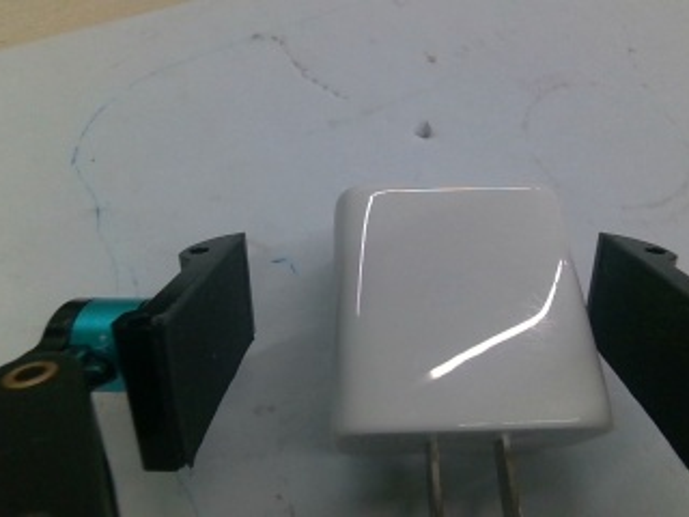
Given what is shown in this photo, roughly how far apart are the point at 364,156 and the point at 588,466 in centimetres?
9.4

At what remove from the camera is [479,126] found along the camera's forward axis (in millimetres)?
137

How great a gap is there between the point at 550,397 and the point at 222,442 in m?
0.065

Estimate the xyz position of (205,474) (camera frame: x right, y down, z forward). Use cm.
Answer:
(-2.7, 4.3, 9.4)

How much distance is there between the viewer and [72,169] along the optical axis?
134 mm

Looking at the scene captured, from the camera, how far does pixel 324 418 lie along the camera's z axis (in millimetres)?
98

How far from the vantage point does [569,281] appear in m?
0.075

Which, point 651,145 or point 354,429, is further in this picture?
point 651,145

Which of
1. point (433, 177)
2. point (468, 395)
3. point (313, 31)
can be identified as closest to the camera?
point (468, 395)

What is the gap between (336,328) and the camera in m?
0.075

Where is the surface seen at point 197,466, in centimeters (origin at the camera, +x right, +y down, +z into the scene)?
(-2.9, 4.1, 9.5)

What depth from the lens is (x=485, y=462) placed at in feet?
0.303

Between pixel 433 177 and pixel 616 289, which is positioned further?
pixel 433 177

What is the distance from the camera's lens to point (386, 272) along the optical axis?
77mm

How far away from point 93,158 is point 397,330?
0.355 feet

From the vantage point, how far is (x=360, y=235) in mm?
81

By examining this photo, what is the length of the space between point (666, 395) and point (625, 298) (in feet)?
0.057

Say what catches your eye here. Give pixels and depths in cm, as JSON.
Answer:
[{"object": "white wall charger", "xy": [461, 313], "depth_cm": 7.3}]
